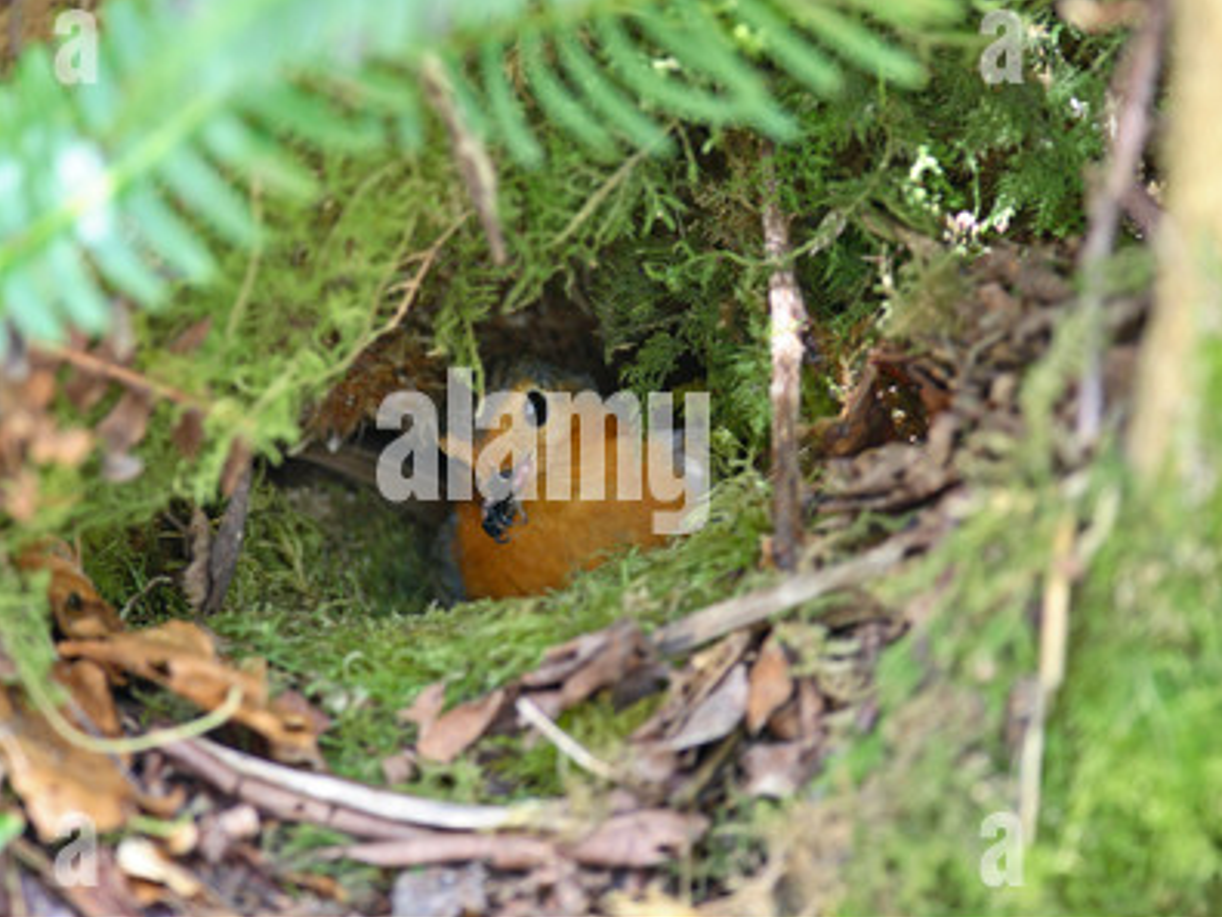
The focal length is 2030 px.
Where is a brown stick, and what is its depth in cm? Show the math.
Location: (782, 381)
Opposite edges: (766, 146), (788, 569)
Size in pixels = √((788 - 766)² + (569 - 146)²) = 424 px
True size ≈ 9.9 cm
Depth = focal length × true size / size in pixels = 2030 × 9.9 / 424 = 47.4 cm
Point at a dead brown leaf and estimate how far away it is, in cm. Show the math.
Location: (202, 680)
Opposite edges: (60, 643), (316, 736)
Size in pixels = √((316 - 60)² + (736 - 643)²) = 272 px
True size ≈ 5.8 cm
Depth = focal length × true size / size in pixels = 2030 × 5.8 / 272 = 43.3 cm
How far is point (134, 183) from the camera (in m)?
0.34
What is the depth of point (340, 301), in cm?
44.7
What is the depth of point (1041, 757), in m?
0.37
